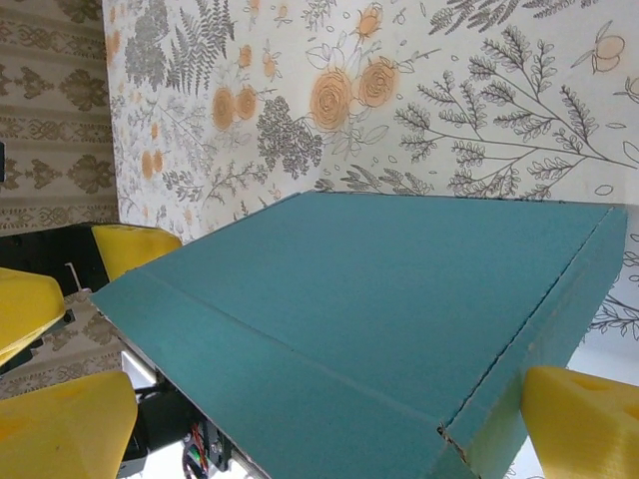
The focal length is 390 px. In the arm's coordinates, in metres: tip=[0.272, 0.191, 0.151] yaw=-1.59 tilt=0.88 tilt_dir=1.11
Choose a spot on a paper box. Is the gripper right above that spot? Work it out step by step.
Paper box: at (379, 299)
Spot straight below the gripper: (339, 382)
Offset right in the picture ≈ -0.015 m, ignoring height (the point only appears right of the landing spot because of the viewpoint)
Offset up in the picture ≈ 0.011 m
Picture right, in the arm's axes = (cos(yaw), sin(yaw)) = (cos(-1.59), sin(-1.59)) = (-0.019, -1.000)
Picture up, in the arm's axes = (-sin(yaw), cos(yaw)) = (1.000, -0.019)
Move = offset right × picture right + offset up × picture up = -0.015 × (-0.019, -1.000) + 0.011 × (1.000, -0.019) = (0.011, 0.015) m
Target = tip + move = (0.272, 0.191) + (0.011, 0.015) = (0.283, 0.206) m
Distance to move = √(0.011² + 0.015²) = 0.019 m
Lined up (within 0.02 m)? 0.019 < 0.02, so yes
